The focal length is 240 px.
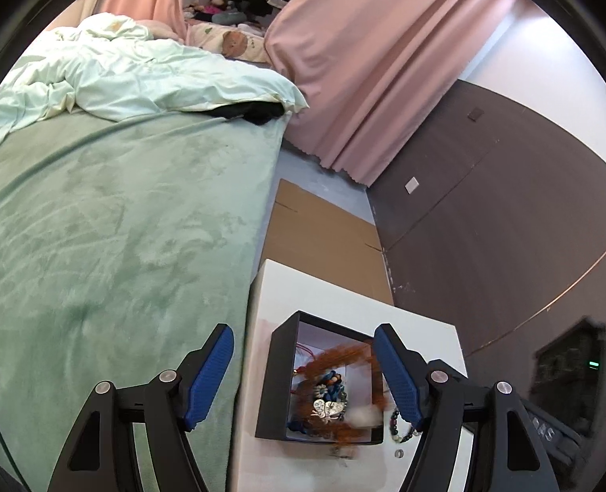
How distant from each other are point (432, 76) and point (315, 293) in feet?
5.217

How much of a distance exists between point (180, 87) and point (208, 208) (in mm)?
360

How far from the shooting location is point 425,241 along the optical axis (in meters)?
1.084

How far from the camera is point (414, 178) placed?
1330mm

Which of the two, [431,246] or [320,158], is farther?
[320,158]

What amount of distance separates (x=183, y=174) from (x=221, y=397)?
1.031 ft

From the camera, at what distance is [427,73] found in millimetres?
1084

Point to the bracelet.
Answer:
(340,383)

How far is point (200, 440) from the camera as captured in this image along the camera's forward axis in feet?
0.469

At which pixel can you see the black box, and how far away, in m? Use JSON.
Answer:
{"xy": [275, 383], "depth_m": 0.183}

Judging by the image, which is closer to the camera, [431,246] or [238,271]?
[238,271]

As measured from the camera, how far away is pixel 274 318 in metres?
0.263

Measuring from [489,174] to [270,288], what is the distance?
108.3 cm

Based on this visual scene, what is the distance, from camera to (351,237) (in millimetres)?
1303

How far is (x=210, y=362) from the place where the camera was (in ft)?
0.268

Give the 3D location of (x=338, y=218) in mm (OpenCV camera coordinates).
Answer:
(201, -154, 1362)

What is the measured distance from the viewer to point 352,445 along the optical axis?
0.157 meters

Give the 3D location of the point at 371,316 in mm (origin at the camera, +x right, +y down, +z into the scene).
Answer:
(103, 105, 344)

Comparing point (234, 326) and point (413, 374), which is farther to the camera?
point (234, 326)
